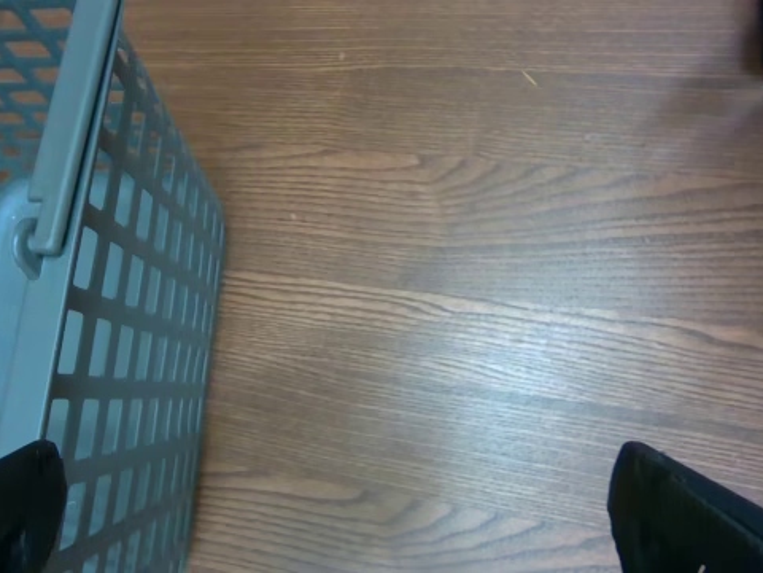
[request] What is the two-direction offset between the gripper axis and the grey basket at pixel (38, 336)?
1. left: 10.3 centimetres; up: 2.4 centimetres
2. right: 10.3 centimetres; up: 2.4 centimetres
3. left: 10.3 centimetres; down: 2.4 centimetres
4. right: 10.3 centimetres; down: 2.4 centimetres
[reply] 3
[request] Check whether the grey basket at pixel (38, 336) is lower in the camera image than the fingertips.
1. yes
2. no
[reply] 2
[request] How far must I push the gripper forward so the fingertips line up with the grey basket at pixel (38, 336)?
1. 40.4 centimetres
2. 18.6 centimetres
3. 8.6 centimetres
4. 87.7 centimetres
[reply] 3
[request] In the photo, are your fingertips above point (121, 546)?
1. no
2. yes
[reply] 2
